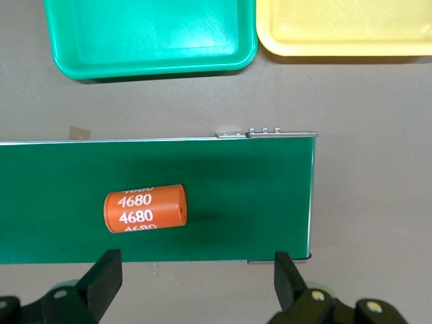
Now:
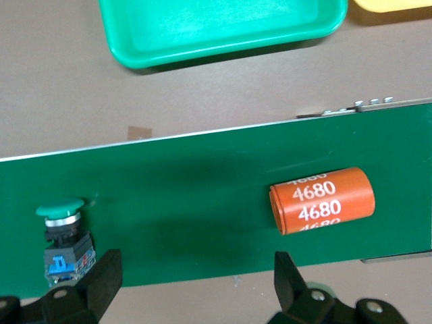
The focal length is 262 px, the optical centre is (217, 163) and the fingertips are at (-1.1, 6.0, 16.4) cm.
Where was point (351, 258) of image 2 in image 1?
[236, 259]
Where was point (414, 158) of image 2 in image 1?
[293, 180]
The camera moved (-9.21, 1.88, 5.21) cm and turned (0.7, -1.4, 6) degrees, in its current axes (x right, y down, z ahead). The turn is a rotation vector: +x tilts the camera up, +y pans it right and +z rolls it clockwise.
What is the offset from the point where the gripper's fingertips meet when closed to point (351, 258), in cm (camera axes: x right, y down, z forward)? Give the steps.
In image 1: (236, 259)
Lens distortion: small
Without the rotation = (236, 259) rotated by (-0.7, 1.4, -6) degrees = (253, 260)
Disparity in x = 253 - 351 = -98 px
Pixels from centre = 253 - 217 = 36 px
Depth = (focal length * move right - pixels from centre * move ahead) / disparity = (262 * (-9.21) - 36 * 5.21) / (-98) = (-2413.02 - 187.56) / (-98) = -2600.58 / (-98) = 26.5 cm
Right of the camera ≈ 13.7 cm
Down from the camera ≈ 9.8 cm
Offset = (right, down, depth) - fingertips = (13.7, 9.8, 26.5) - (-1.1, 6.0, 16.4) = (14.8, 3.8, 10.1) cm
Would the fingertips close on that exact spot? no
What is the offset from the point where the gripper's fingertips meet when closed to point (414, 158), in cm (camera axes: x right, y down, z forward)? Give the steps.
In image 1: (293, 180)
Lens distortion: small
Without the rotation = (293, 180) rotated by (-0.7, 1.4, -6) degrees = (302, 175)
Disparity in x = 302 - 414 = -112 px
Pixels from centre = 302 - 217 = 85 px
Depth = (focal length * move right - pixels from centre * move ahead) / disparity = (262 * (-9.21) - 85 * 5.21) / (-112) = (-2413.02 - 442.85) / (-112) = -2855.87 / (-112) = 25.5 cm
Right of the camera ≈ 19.4 cm
Down from the camera ≈ -0.5 cm
Offset = (right, down, depth) - fingertips = (19.4, -0.5, 25.5) - (-1.1, 6.0, 16.4) = (20.5, -6.5, 9.1) cm
Would the fingertips close on that exact spot? no
